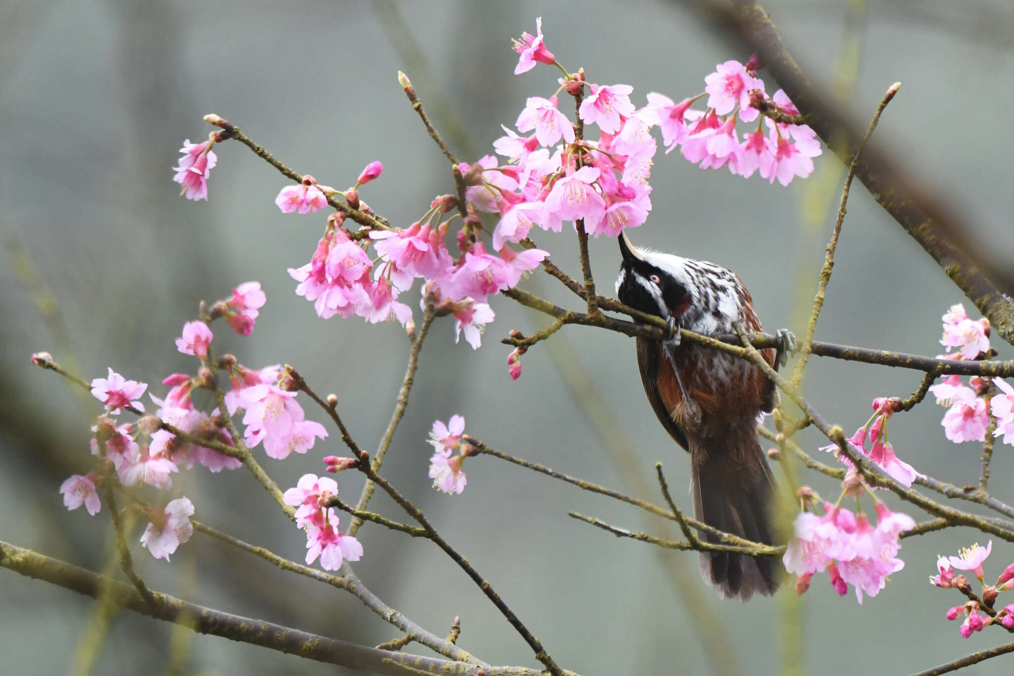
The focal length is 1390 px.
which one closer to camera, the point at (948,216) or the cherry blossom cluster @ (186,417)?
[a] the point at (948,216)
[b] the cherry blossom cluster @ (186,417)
[a]
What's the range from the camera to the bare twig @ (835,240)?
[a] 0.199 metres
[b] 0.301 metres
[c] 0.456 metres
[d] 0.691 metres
[d]
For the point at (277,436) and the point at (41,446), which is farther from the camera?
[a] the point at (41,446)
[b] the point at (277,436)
[b]
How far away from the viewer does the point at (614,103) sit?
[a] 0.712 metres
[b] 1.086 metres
[a]
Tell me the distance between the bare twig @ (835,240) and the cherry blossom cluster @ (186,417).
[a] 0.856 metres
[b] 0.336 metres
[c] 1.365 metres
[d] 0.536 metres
[b]
